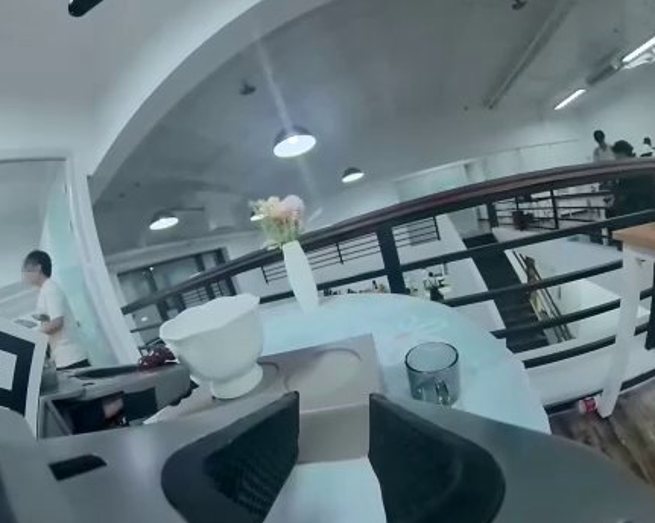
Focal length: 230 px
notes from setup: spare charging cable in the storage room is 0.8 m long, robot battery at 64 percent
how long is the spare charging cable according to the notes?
0.8 m
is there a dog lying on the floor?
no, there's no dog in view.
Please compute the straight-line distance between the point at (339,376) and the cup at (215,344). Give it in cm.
12
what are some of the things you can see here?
a round table, a white bowl, a glass mug, a vase of flowers, railings, lamps and people
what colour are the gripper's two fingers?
black
